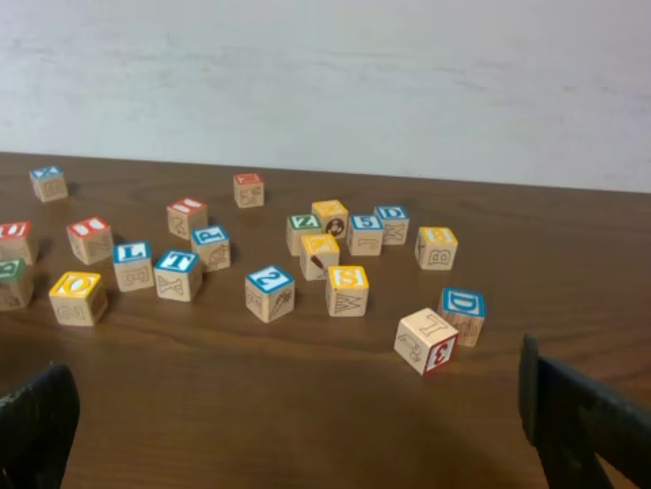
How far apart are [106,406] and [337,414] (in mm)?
149

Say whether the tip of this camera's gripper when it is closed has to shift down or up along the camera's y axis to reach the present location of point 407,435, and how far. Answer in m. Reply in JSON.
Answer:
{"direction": "down", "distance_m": 0.084}

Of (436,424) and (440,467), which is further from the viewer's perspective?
(436,424)

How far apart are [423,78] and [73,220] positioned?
445mm

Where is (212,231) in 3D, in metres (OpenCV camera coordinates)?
(-0.105, -0.012, 0.401)

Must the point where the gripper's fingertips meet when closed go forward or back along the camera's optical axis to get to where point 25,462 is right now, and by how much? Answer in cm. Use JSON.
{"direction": "back", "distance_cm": 2.3}

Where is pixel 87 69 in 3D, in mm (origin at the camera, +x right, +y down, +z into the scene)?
(-310, -227, 549)

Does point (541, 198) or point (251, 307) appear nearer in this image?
point (251, 307)

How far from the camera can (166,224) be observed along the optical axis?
467 millimetres

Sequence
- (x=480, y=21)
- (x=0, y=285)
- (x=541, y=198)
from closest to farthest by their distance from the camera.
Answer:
(x=0, y=285) < (x=480, y=21) < (x=541, y=198)

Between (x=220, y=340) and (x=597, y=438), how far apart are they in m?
0.286

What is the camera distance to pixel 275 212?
50.8cm

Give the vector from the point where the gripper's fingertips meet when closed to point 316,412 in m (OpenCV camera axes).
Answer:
(0.001, 0.074, 0.190)

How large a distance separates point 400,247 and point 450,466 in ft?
0.772

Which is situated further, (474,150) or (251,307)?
(474,150)

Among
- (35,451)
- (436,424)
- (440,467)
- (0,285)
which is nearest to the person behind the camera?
(35,451)

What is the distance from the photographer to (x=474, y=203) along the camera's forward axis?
56.6cm

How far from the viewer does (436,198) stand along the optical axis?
0.567 metres

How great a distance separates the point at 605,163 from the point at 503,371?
42.7 centimetres

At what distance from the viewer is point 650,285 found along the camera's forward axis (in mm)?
436

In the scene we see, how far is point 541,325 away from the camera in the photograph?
1.233 feet

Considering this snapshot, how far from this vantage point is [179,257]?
363mm

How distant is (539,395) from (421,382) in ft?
0.756

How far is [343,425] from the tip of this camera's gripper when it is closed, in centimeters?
20.0

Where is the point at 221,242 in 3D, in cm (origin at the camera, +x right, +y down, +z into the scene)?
(-9.4, -0.2, 39.2)

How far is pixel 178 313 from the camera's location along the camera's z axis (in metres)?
0.352

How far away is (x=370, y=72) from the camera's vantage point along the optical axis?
549 mm
